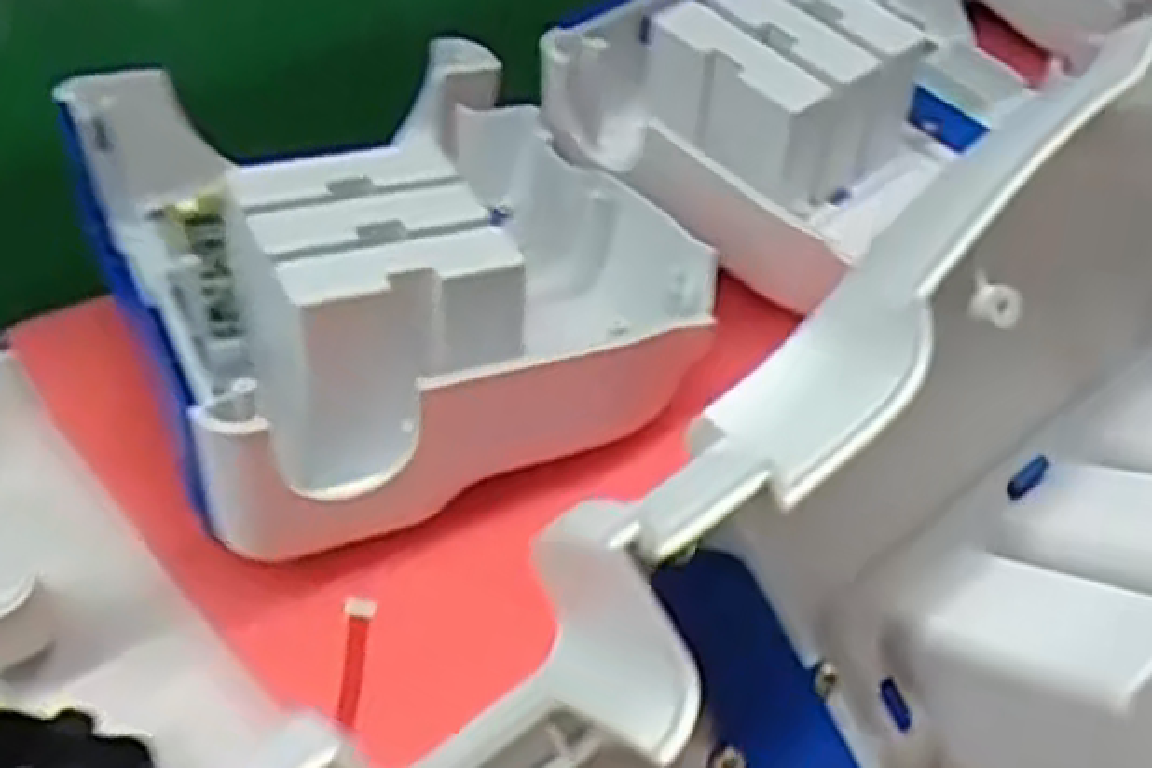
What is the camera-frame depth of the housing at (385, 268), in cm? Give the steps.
Edge pixels: (182, 469), (718, 259)
Physical size parallel to the image plane ≈ 16.7 cm
Apparent size = √((718 - 182)² + (469 - 259)²) = 576 px
Focal length ≈ 1300 px
Distance from the camera = focal length × physical size / apparent size = 1300 × 16.7 / 576 = 37.7 cm
